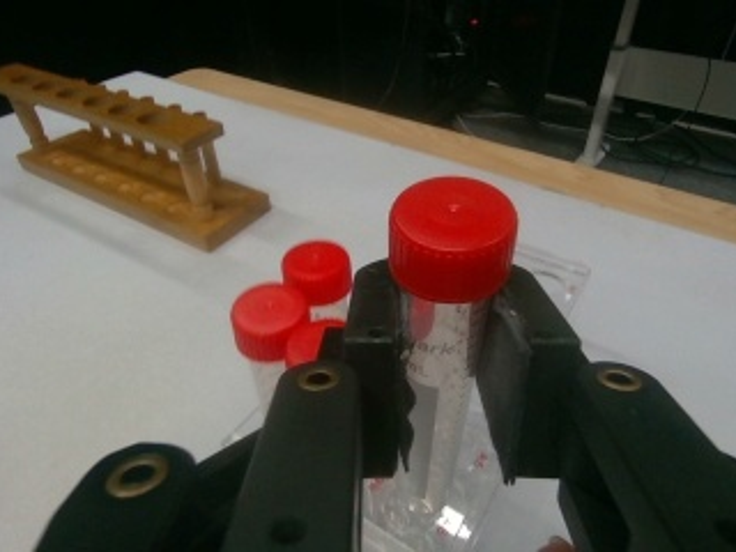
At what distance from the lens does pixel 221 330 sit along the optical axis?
0.30 m

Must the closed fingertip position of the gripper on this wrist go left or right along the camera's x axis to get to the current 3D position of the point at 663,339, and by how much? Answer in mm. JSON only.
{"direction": "right", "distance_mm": 161}

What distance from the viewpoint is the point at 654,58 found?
143.4 centimetres

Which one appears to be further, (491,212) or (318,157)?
(318,157)

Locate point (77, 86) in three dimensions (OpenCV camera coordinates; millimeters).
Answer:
(-220, -144, 387)

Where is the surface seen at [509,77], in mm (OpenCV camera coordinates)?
(536, -751, 1858)

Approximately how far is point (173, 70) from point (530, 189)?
1.44 metres

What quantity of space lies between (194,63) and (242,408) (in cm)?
158.3

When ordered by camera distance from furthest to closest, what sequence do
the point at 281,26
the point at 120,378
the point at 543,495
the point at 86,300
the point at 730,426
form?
the point at 281,26 > the point at 86,300 > the point at 120,378 > the point at 730,426 > the point at 543,495

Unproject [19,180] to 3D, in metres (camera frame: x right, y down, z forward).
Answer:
(-0.306, -0.084, 0.451)

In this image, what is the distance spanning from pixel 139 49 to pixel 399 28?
29.28 inches

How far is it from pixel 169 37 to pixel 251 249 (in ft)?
4.61

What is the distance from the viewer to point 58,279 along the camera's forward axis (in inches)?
13.62

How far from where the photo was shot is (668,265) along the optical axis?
336 millimetres

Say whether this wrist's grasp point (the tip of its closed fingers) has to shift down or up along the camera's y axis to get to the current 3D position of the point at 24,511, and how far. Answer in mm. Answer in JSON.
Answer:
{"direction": "down", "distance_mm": 97}

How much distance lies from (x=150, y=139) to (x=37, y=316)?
0.13 meters

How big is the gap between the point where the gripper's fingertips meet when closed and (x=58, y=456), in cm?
22.4

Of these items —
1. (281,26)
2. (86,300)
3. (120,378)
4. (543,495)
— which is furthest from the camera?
(281,26)

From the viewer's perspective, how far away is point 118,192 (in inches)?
15.89

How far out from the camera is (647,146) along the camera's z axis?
1.77 meters

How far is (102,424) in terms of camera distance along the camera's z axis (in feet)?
0.85

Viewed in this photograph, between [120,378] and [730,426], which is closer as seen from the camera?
[730,426]

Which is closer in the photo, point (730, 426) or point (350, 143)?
point (730, 426)

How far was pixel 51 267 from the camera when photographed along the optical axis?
35.6cm

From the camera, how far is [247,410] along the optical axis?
26.1 cm

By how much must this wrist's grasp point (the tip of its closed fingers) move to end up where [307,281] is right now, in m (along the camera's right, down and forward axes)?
(-0.031, -0.005, 0.033)

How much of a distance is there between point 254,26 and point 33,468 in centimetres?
162.4
